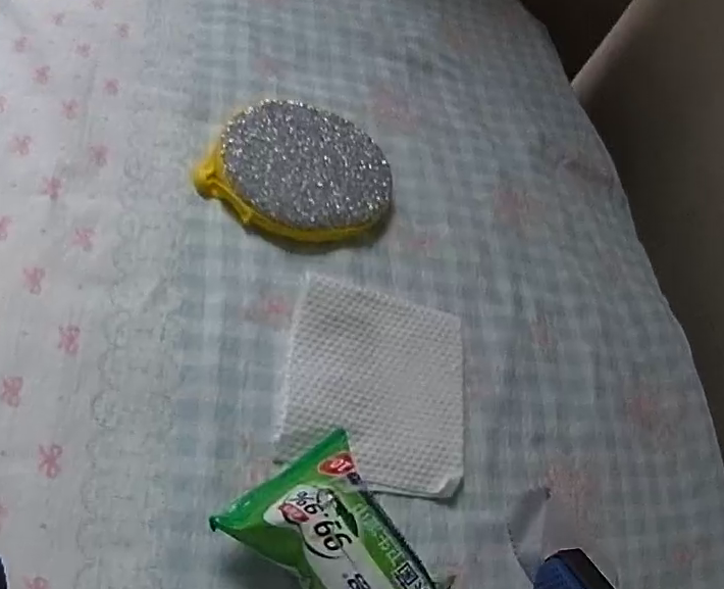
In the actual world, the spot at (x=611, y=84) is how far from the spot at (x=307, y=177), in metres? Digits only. 0.59
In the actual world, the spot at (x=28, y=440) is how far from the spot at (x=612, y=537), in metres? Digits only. 0.32
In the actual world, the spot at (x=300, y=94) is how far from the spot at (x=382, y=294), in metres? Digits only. 0.17
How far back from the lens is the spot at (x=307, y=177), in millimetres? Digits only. 361
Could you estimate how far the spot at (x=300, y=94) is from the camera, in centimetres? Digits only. 43
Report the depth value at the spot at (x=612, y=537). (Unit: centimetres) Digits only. 33
